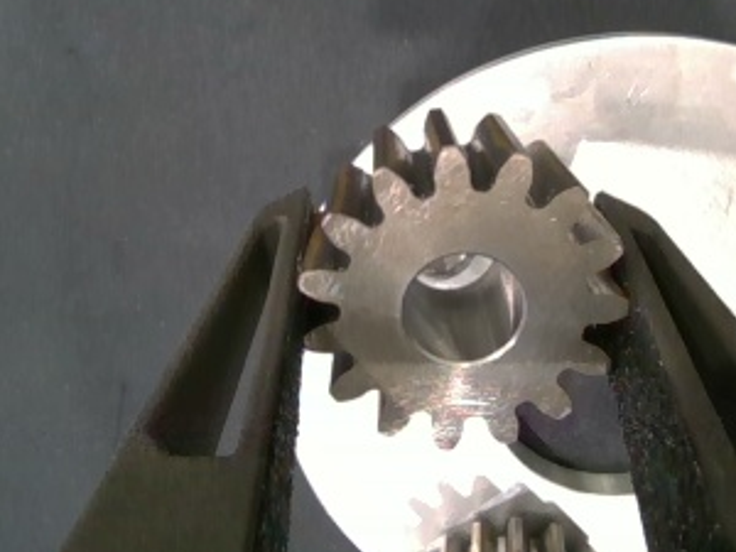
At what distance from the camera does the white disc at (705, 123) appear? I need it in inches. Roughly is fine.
Maybe 5 in.
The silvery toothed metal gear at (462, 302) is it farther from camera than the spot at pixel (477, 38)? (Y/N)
N
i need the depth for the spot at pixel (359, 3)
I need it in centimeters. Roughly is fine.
It's about 14 cm away.
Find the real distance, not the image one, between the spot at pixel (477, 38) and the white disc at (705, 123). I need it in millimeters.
Looks like 43 mm.
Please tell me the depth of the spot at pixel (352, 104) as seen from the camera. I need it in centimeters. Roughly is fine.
The camera is 15 cm from the spot at pixel (352, 104).
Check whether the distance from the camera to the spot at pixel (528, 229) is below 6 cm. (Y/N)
N
